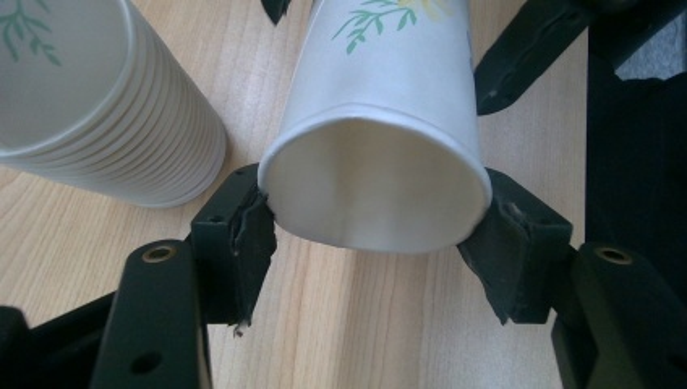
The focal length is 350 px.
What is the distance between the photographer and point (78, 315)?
0.06 m

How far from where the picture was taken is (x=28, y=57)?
0.275 feet

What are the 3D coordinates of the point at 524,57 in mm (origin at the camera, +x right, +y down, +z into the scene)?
(56, -43, 108)

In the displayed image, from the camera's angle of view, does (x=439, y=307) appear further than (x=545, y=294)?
Yes

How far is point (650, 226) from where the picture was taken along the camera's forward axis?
0.25 meters

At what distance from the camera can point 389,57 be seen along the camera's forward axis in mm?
76

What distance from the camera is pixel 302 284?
0.634 ft

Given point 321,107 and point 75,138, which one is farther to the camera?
point 75,138

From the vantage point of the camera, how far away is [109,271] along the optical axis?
192mm

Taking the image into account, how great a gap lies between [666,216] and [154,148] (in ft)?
1.06

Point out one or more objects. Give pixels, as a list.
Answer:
- white paper cup (381, 122)

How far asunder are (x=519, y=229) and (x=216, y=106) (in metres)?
0.19

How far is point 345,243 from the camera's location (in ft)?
0.34

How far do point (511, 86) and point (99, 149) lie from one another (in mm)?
139

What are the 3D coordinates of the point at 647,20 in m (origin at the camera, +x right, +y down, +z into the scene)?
(0.294, -0.169, 0.339)

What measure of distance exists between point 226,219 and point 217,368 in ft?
0.48

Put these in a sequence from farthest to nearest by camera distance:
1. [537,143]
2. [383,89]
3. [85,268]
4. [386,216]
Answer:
1. [537,143]
2. [85,268]
3. [386,216]
4. [383,89]

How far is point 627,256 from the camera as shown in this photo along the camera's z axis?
66mm
